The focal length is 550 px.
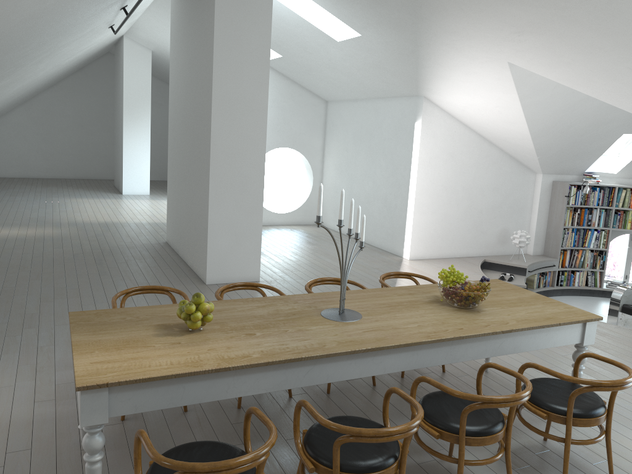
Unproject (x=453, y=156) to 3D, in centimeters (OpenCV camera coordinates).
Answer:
(225, -105, 894)

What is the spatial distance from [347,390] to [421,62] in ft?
15.6

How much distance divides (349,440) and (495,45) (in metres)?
4.95

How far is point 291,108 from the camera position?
439 inches

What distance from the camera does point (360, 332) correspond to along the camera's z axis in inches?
125

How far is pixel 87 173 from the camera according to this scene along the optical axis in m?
18.0

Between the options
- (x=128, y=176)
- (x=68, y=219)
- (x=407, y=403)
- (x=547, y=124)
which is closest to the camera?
(x=407, y=403)

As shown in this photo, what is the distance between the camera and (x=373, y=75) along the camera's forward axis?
8626 mm

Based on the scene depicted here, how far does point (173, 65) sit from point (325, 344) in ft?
21.7

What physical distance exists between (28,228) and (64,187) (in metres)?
6.28

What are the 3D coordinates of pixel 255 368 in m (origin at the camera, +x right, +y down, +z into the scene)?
(-0.30, 0.74, 2.73)

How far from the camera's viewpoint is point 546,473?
10.8 feet

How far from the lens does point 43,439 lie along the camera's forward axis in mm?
3310

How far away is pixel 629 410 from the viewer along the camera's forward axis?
4.17 metres

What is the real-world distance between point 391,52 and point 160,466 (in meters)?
6.27

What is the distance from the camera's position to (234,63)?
6.49 meters

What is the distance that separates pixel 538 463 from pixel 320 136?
29.1 ft

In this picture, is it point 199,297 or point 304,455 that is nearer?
point 304,455

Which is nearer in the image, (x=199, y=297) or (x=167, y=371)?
(x=167, y=371)

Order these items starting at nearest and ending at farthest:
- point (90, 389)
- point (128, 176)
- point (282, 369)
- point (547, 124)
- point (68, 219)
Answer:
1. point (90, 389)
2. point (282, 369)
3. point (547, 124)
4. point (68, 219)
5. point (128, 176)

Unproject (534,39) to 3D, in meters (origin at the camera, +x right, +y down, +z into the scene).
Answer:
(2.18, -1.80, 5.46)

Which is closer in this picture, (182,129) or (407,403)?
(407,403)

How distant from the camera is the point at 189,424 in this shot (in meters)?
3.58
